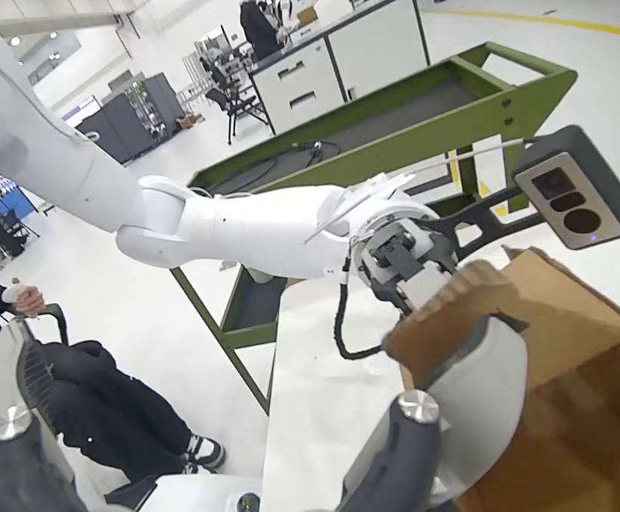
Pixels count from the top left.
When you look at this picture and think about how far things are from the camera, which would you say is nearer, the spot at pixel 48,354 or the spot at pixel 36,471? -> The spot at pixel 36,471
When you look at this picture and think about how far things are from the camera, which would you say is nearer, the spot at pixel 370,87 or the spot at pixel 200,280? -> The spot at pixel 370,87
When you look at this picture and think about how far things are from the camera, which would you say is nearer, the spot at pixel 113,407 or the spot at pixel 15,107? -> The spot at pixel 15,107
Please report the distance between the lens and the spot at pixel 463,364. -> ~89 mm
